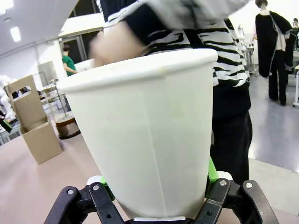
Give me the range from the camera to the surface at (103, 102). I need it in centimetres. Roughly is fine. 7 centimeters
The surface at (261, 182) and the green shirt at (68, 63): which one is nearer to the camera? the surface at (261, 182)
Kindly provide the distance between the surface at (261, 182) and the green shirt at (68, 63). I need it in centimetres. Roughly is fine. 432 centimeters
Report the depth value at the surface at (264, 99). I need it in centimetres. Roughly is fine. 242 centimeters
